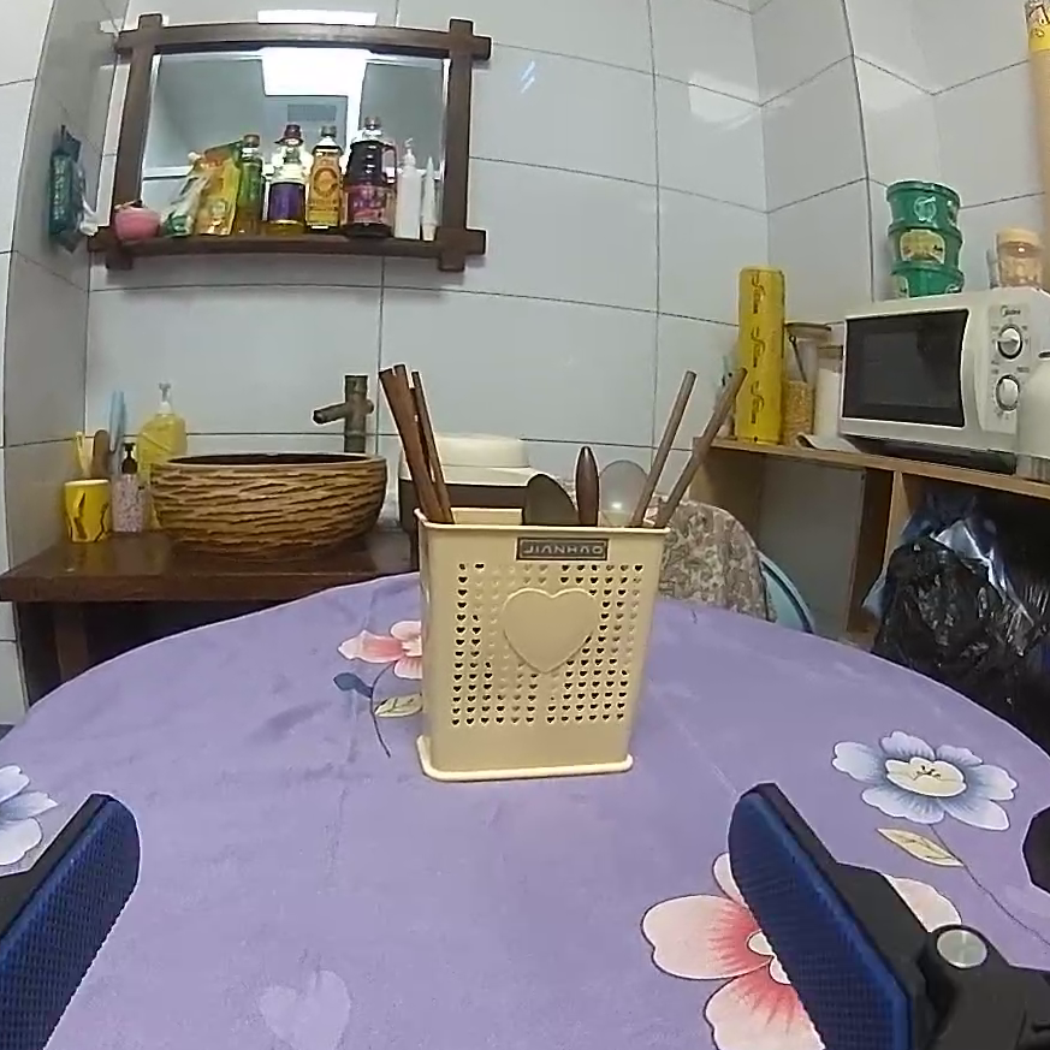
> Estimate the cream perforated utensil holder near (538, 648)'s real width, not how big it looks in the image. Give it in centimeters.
13.0 centimeters, roughly.
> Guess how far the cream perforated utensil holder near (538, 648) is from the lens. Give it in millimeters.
It's 409 millimeters away.
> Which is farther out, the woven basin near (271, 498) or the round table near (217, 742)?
The woven basin is farther.
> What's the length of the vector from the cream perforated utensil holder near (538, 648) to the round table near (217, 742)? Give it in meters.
I'd say 0.211 meters.
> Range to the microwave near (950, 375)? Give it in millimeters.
869 millimeters.
